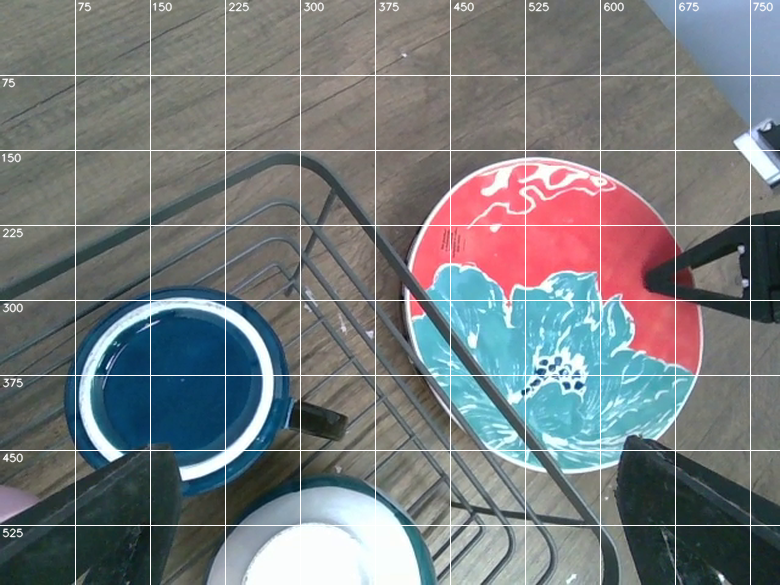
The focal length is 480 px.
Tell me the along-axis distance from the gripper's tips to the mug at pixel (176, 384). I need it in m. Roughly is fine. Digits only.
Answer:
0.08
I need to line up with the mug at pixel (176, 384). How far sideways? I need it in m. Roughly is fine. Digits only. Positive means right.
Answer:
-0.09
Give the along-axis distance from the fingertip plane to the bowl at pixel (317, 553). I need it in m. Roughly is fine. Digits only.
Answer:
0.06
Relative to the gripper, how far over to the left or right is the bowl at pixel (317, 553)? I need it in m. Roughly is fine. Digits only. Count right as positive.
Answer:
-0.03
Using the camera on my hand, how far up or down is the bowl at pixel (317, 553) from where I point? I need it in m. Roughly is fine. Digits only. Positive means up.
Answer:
-0.11
